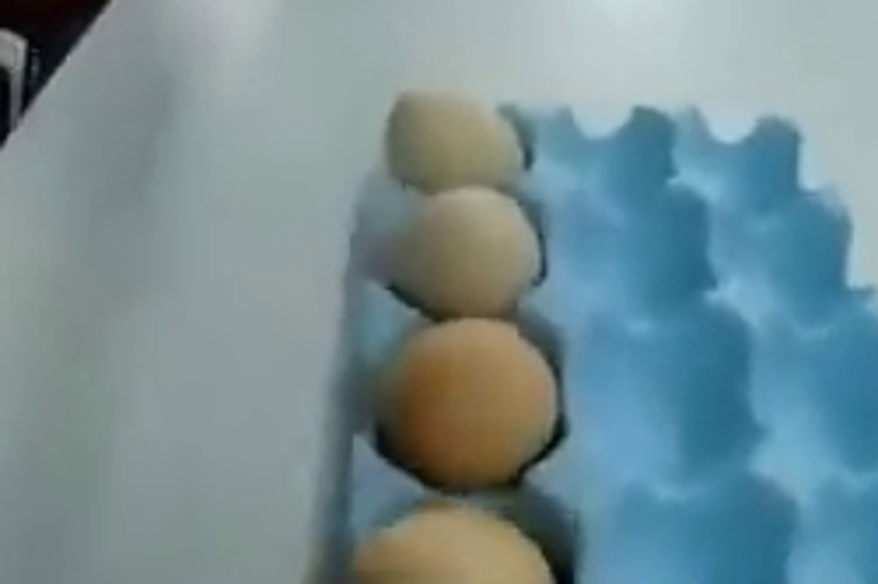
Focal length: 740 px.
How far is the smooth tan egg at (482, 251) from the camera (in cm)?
18.6
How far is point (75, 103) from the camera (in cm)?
31.7
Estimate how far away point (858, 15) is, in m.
0.365
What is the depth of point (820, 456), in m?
0.166
